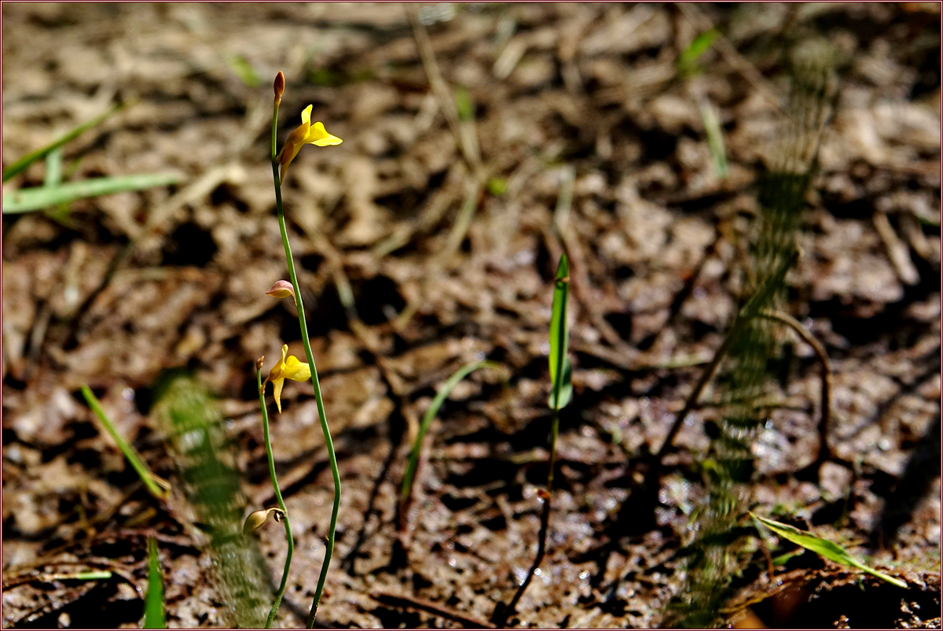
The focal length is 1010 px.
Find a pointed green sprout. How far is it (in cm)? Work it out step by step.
Pixel: (559, 339)
Edge pixels: (559, 409), (563, 254)
Apparent size = √((563 - 559)² + (409 - 254)²) = 155 px
Real size ≈ 2.7 cm
Depth = focal length × real size / apparent size = 1010 × 2.7 / 155 = 17.6 cm
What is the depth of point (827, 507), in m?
0.202
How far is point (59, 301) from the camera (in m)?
0.254
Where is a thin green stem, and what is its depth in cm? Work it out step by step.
Pixel: (552, 448)
Edge pixels: (548, 500), (558, 391)
Apparent size = √((558 - 548)² + (500 - 391)²) = 109 px
Real size ≈ 1.9 cm
Depth = focal length × real size / apparent size = 1010 × 1.9 / 109 = 17.6 cm
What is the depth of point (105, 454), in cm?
21.7
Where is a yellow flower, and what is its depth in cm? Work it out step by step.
Pixel: (305, 139)
Edge pixels: (278, 180), (322, 123)
Apparent size = √((322 - 278)² + (180 - 123)²) = 72 px
Real size ≈ 1.1 cm
Depth = focal length × real size / apparent size = 1010 × 1.1 / 72 = 15.4 cm
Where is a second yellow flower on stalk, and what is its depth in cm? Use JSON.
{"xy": [287, 372], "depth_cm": 15.4}
